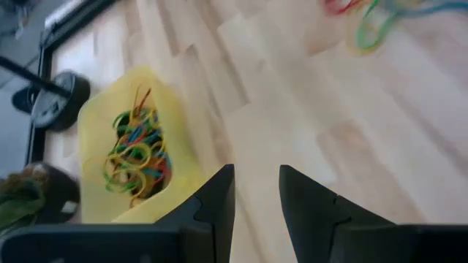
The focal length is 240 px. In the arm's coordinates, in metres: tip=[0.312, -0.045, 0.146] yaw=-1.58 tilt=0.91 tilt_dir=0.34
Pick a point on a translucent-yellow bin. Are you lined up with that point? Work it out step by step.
Translucent-yellow bin: pixel (104, 204)
Where the gripper would land, going straight down: (307, 217)
Gap right in the picture ~ -0.224 m
Gap up in the picture ~ 0.021 m
Picture right, in the arm's axes = (cos(yaw), sin(yaw)) = (cos(-1.58), sin(-1.58)) = (-0.009, -1.000)
Picture up, in the arm's axes = (-sin(yaw), cos(yaw)) = (1.000, -0.009)
Move = gap right * picture right + gap up * picture up = -0.224 * (-0.009, -1.000) + 0.021 * (1.000, -0.009) = (0.023, 0.224) m
Target = tip + move = (0.312, -0.045) + (0.023, 0.224) = (0.335, 0.179) m
Length of the move = sqrt(0.023**2 + 0.224**2) = 0.225 m
Lined up (within 0.02 m)? 0.225 >= 0.02, so no
